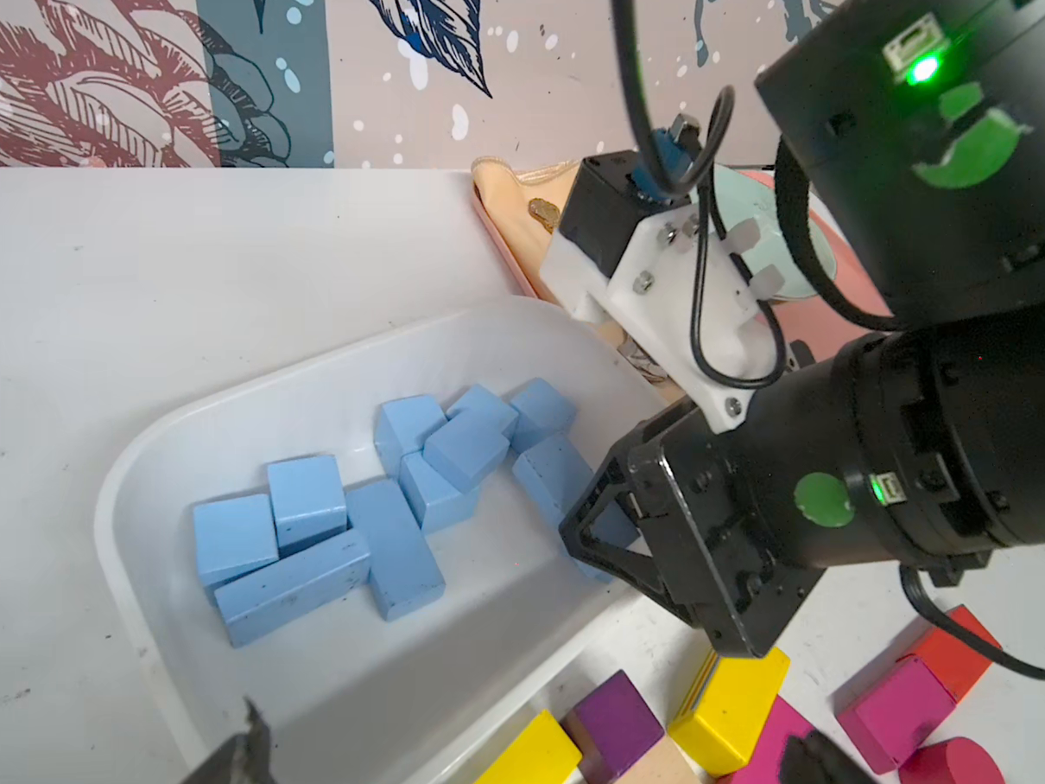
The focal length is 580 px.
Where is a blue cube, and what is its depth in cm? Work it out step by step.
Location: (304, 484)
Edge pixels: (272, 511), (344, 498)
Span in pixels = √((344 − 272)² + (511 − 498)²) = 73 px
Physical span ≈ 3.1 cm
Depth = focal length × physical span / span in pixels = 580 × 3.1 / 73 = 24.6 cm
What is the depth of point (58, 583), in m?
0.245
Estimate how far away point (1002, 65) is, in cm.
9.0
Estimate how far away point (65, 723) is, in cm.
21.7
